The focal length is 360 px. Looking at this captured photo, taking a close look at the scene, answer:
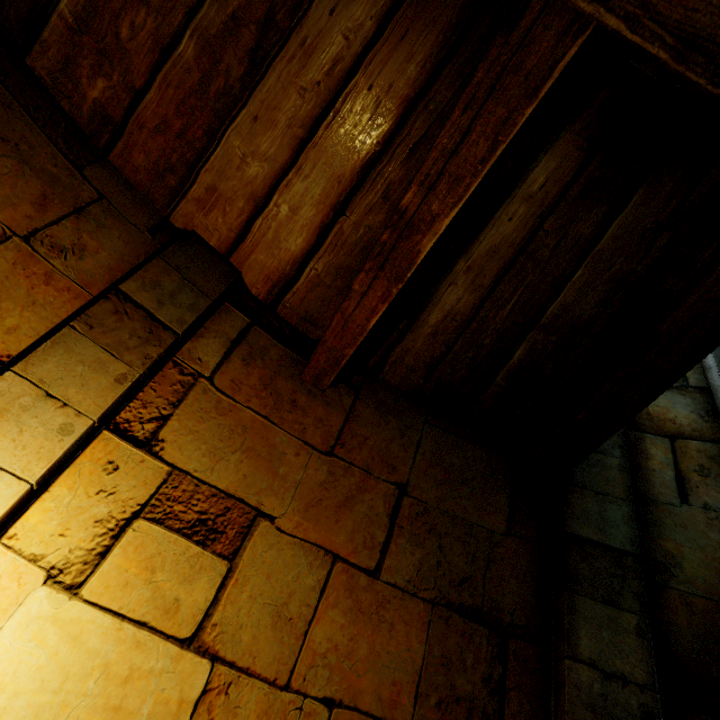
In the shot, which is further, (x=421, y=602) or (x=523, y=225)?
(x=421, y=602)

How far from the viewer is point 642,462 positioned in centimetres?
297

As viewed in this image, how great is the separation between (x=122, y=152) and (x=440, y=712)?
4034 mm

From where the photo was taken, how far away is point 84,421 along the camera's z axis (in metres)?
1.97

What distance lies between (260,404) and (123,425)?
87 centimetres

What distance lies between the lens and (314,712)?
1.94 meters

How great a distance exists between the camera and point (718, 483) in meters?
2.76

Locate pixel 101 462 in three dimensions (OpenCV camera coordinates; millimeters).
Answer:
(-1476, 589, 2059)

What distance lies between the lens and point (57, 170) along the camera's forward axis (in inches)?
91.2

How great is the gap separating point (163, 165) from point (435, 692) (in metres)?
3.71

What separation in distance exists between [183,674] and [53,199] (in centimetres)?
286

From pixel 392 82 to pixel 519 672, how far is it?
130 inches

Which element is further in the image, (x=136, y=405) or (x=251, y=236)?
(x=251, y=236)

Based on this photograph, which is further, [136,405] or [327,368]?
[327,368]

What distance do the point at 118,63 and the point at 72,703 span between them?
3286 millimetres

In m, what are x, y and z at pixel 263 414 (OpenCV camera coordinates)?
(-0.72, 0.41, 2.70)

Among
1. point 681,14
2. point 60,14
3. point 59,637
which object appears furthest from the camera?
point 60,14

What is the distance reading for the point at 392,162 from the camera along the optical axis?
1.91 metres

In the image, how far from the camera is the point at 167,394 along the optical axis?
2389 millimetres

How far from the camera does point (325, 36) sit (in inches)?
64.0

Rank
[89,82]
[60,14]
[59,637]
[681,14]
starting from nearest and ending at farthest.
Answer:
[681,14], [59,637], [60,14], [89,82]

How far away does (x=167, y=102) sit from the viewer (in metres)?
2.11

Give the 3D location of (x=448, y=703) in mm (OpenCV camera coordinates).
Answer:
(504, 1962, 2055)
